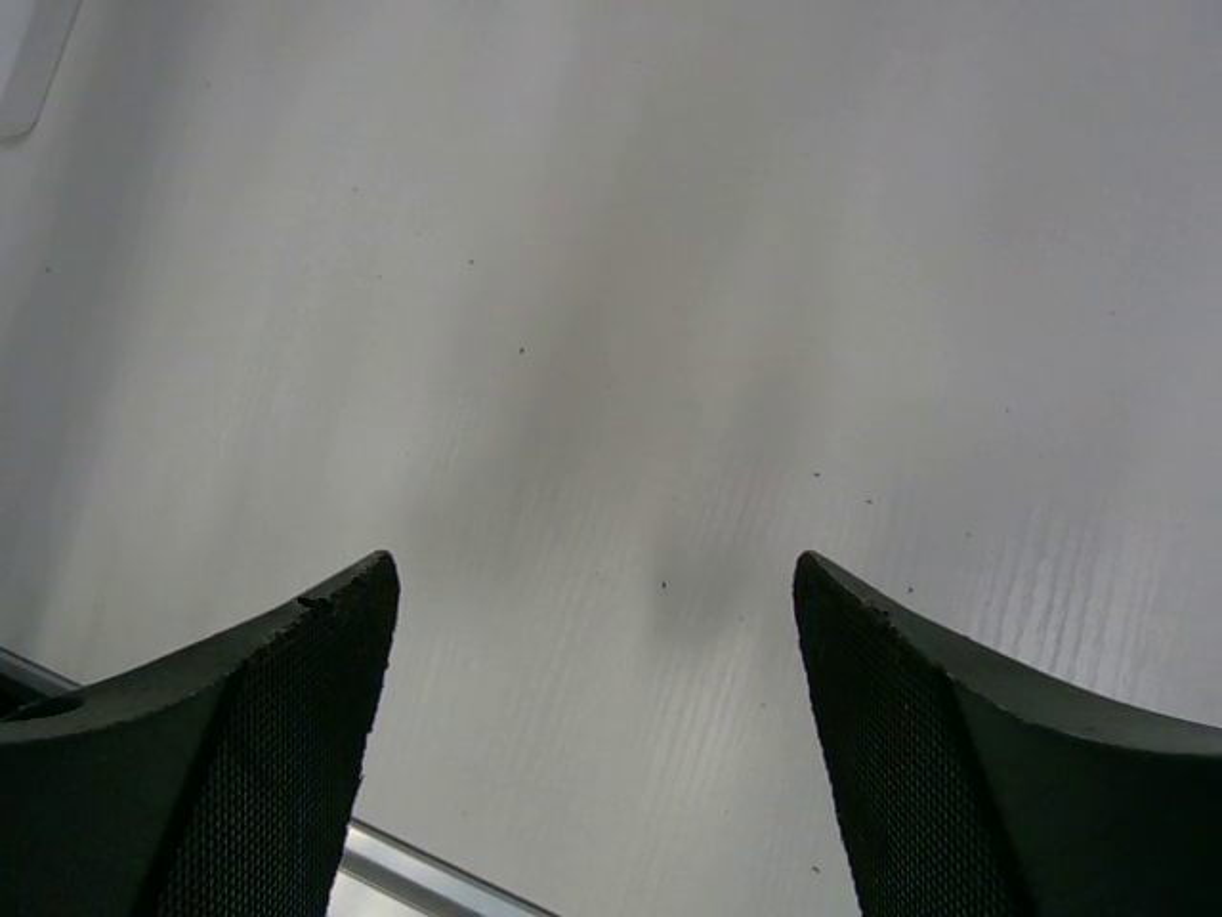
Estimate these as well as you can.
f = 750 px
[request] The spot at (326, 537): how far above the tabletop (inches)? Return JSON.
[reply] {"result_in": 0.0}
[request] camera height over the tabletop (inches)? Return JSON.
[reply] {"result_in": 11.0}
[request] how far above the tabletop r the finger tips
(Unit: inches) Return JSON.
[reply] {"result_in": 5.4}
